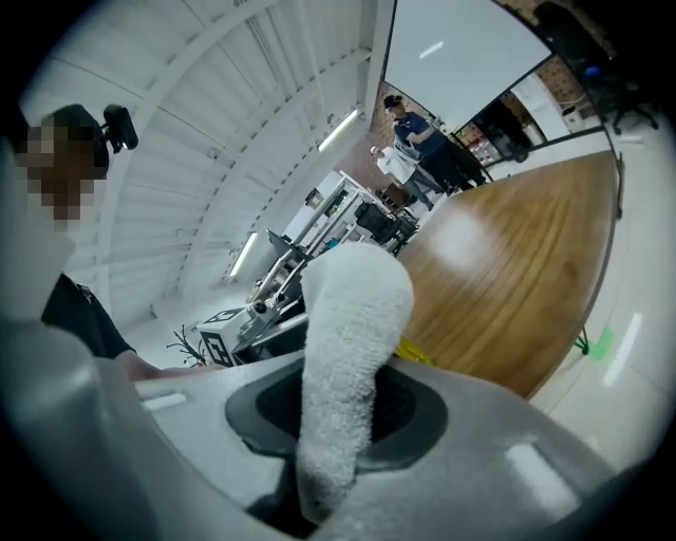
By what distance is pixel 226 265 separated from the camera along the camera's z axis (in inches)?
137.33

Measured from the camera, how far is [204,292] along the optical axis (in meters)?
2.933

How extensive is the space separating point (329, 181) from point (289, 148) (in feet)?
10.054

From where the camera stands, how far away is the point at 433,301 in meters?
0.291

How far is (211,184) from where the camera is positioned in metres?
1.712

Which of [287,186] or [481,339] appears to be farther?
[287,186]

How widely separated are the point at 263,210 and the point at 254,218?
30.3cm

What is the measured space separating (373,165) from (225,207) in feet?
16.170

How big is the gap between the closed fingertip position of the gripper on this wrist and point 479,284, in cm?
26.1

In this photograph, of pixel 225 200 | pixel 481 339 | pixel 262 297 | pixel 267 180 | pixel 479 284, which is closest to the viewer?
pixel 481 339

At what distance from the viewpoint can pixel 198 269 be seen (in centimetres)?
256.3

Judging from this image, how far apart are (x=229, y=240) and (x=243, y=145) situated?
200.3cm

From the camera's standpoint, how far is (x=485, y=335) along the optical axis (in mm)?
154

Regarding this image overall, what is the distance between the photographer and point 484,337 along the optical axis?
153 millimetres

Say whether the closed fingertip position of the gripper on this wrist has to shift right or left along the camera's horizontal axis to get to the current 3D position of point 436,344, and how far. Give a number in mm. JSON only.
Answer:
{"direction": "right", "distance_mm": 155}

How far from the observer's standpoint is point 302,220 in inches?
199.47

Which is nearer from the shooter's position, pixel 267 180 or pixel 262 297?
pixel 267 180

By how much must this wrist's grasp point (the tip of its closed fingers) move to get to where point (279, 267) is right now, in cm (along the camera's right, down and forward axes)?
(-151.7, -15.5, 369.1)

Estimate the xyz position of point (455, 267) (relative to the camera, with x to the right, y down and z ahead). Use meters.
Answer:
(0.243, -0.009, 0.296)

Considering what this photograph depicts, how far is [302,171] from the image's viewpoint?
3.343 meters

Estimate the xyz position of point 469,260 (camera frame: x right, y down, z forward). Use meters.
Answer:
(0.259, -0.023, 0.272)

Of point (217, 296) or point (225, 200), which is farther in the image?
point (217, 296)

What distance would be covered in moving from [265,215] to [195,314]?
8.668 feet

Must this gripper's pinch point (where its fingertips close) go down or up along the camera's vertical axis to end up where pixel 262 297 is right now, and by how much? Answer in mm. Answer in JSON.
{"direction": "down", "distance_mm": 627}

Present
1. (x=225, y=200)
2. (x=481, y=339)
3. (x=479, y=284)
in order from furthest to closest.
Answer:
(x=225, y=200)
(x=479, y=284)
(x=481, y=339)

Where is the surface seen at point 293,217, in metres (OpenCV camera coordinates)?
(-1.330, -1.523, 4.202)

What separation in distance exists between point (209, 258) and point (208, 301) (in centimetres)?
93.4
